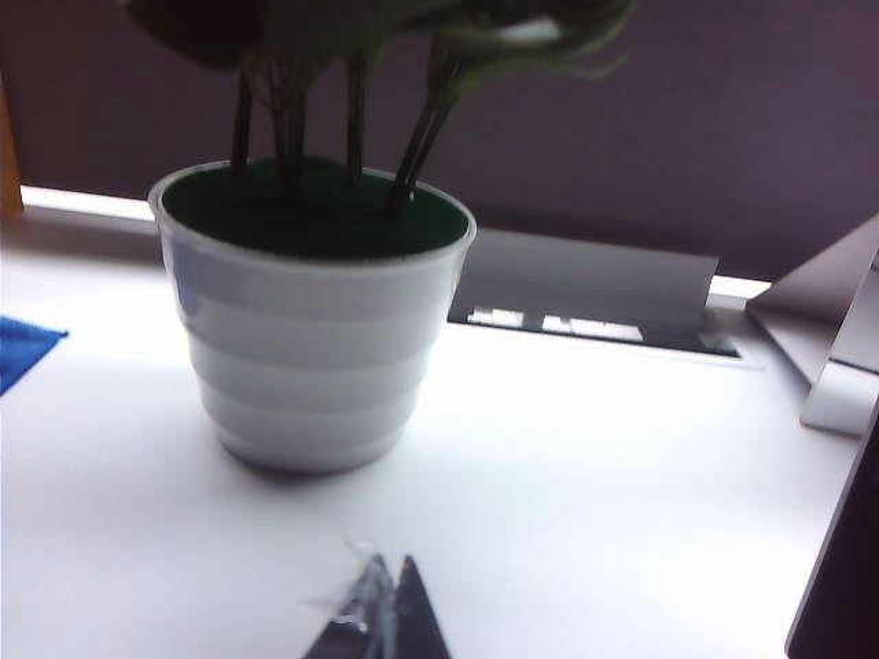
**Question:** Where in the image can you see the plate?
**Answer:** I can't see the plate here.

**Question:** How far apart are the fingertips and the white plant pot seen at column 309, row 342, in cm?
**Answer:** I'd put it at 20.2 centimetres.

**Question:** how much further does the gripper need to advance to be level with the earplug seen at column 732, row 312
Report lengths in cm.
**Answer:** I can't find the earplug in this picture.

